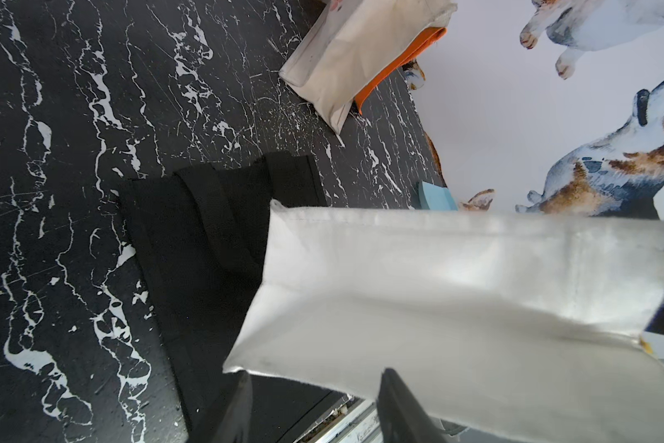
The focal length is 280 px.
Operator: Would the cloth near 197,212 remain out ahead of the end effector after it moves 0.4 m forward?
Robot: nope
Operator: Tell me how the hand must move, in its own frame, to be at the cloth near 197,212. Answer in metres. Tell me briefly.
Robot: It's 0.13 m left, 0.04 m down and 0.23 m forward.
